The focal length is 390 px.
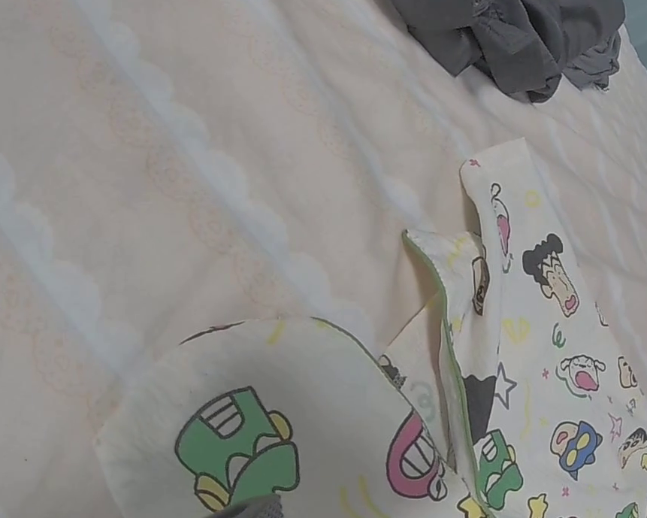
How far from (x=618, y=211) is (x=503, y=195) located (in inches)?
9.50

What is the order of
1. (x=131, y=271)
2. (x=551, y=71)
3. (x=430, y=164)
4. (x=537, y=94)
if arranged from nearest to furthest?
(x=131, y=271)
(x=430, y=164)
(x=551, y=71)
(x=537, y=94)

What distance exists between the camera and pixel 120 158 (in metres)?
0.161

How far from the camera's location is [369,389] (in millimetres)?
157

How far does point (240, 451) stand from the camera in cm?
13.4

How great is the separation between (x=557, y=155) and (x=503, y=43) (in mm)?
152

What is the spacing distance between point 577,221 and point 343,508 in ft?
1.030

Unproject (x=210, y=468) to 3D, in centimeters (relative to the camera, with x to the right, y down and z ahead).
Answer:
(-4.2, 6.9, 12.6)

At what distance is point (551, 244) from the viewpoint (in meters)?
0.251

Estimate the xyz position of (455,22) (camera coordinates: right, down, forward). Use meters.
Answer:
(0.079, -0.166, 0.240)

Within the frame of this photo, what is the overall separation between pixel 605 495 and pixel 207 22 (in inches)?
16.07

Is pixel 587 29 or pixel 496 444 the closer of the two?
pixel 496 444

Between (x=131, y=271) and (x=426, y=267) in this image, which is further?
(x=426, y=267)

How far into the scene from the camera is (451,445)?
0.573ft

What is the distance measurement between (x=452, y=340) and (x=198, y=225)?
0.416 ft

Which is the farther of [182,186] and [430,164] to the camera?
[430,164]

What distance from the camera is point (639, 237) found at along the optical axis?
1.240ft

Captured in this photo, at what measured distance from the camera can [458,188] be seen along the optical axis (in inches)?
9.42

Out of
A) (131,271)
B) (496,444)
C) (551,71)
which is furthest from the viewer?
(551,71)

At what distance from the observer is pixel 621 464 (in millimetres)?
227

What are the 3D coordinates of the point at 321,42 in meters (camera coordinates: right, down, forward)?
(-0.007, -0.127, 0.224)

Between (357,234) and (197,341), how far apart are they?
9.1 cm

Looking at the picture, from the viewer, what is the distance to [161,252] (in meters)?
0.158
